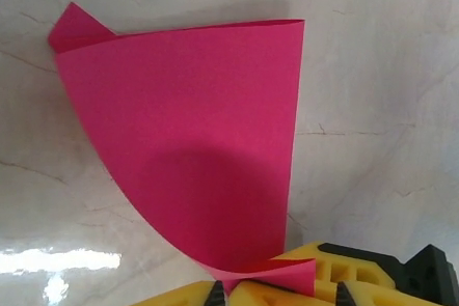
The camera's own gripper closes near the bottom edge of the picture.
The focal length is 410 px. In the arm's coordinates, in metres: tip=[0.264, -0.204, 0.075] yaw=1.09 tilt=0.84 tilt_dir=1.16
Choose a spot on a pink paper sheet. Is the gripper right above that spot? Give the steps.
Pink paper sheet: pixel (186, 111)
Spot straight below the gripper: (141, 212)
Offset right in the image ≈ 0.018 m
Offset up in the image ≈ 0.030 m
Image right, in the arm's axes = (cos(yaw), sin(yaw)) = (cos(1.09), sin(1.09)) = (0.462, 0.887)
Image up, in the arm's axes = (-sin(yaw), cos(yaw)) = (-0.887, 0.462)
Move = offset right × image right + offset up × image up = 0.018 × (0.462, 0.887) + 0.030 × (-0.887, 0.462) = (-0.018, 0.030) m
New position = tip + move = (0.264, -0.204) + (-0.018, 0.030) = (0.246, -0.174) m
Distance to move = √((-0.018)² + 0.030²) = 0.035 m
Lined up (within 0.02 m)? 0.035 ≥ 0.02, so no
